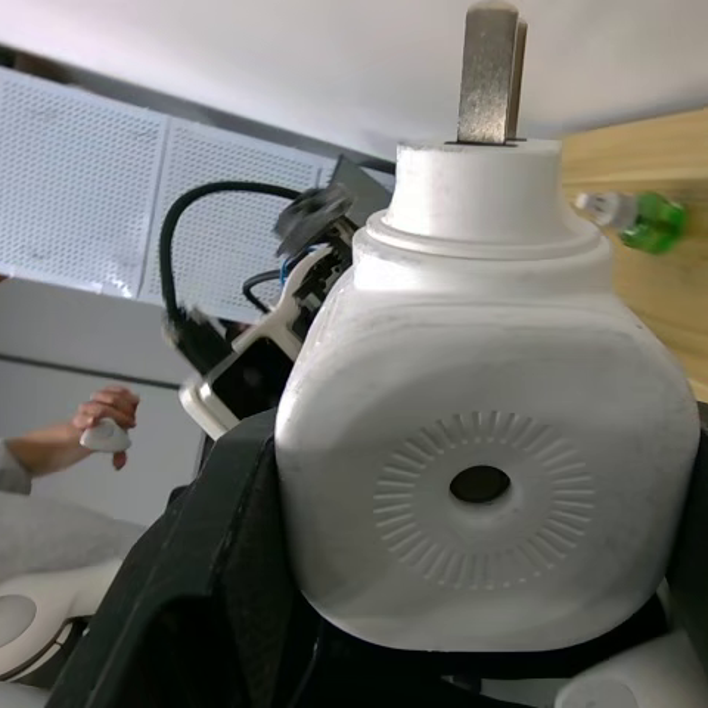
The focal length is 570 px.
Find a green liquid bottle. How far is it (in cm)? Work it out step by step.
Pixel: (648, 220)
Endpoints: (629, 244), (631, 194)
Span in the image = √((631 − 629)² + (244 − 194)²) = 50 px
True span ≈ 3.9 cm
Depth = focal length × true span / span in the image = 570 × 3.9 / 50 = 44.5 cm
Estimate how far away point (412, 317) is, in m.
0.071
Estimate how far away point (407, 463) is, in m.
0.075
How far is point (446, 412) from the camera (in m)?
0.071
